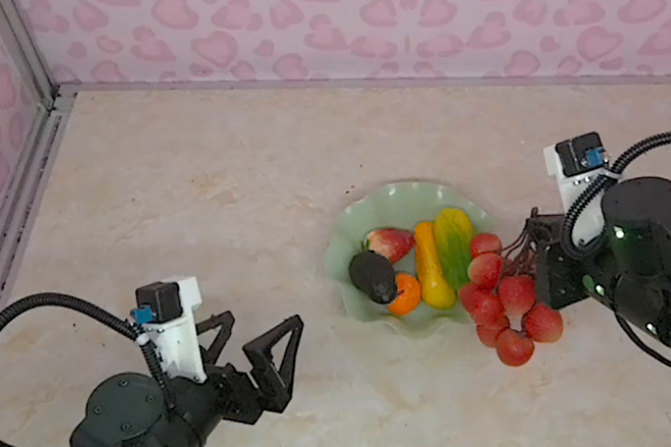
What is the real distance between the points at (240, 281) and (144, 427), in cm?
45.6
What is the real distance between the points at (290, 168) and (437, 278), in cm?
30.2
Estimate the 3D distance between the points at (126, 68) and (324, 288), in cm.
52.5
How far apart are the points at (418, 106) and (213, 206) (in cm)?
35.8
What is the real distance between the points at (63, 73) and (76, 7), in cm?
14.7
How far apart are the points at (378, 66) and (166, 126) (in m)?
0.35
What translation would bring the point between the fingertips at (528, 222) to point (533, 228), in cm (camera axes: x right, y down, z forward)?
0.1, 0.5, -1.4
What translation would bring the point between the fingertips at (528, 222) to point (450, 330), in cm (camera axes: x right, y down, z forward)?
-6.2, 14.1, 14.4
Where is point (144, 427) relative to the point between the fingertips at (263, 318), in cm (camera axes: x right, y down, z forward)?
-5.9, 3.5, -20.2
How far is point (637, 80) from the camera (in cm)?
126.2
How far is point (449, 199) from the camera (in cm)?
102.3
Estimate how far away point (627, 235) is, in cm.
54.7
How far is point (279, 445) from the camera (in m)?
0.87
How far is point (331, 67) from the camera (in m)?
1.25
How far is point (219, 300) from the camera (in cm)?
99.2
